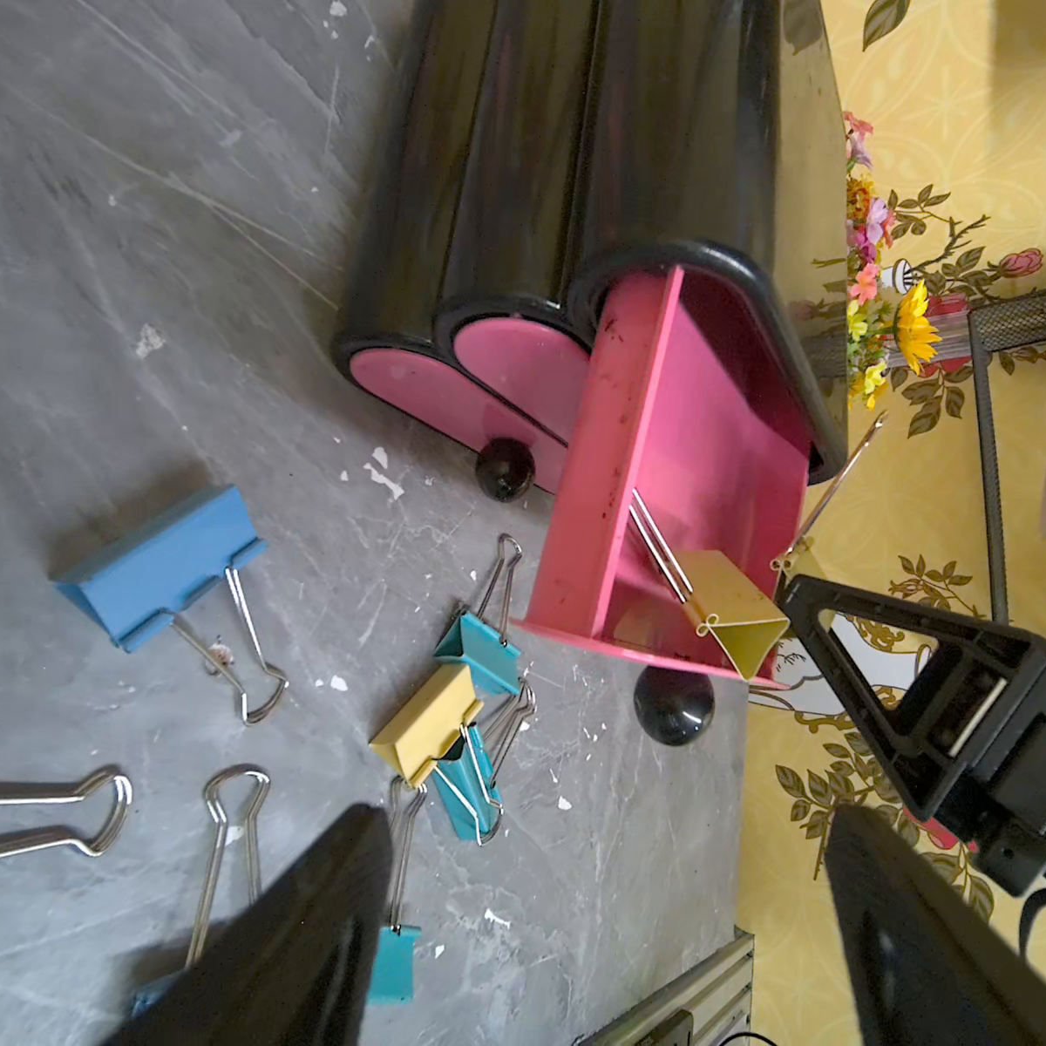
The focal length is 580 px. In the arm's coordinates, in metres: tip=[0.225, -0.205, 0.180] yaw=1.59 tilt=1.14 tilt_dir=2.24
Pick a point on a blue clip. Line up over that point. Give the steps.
Blue clip: pixel (146, 579)
Going straight down, the gripper lands at: (118, 716)
Gap right in the image ≈ -0.003 m
Gap up in the image ≈ 0.039 m
Image right, in the arm's axes = (cos(yaw), sin(yaw)) = (cos(1.59), sin(1.59)) = (-0.019, 1.000)
Image up, in the arm's axes = (-sin(yaw), cos(yaw)) = (-1.000, -0.019)
Move = gap right · image right + gap up · image up = -0.003 · (-0.019, 1.000) + 0.039 · (-1.000, -0.019) = (-0.039, -0.004) m
Goal = tip + move = (0.225, -0.205) + (-0.039, -0.004) = (0.186, -0.209) m
Length of the move = √((-0.039)² + (-0.004)²) = 0.039 m
Lined up already (within 0.02 m)? 0.039 ≥ 0.02, so no
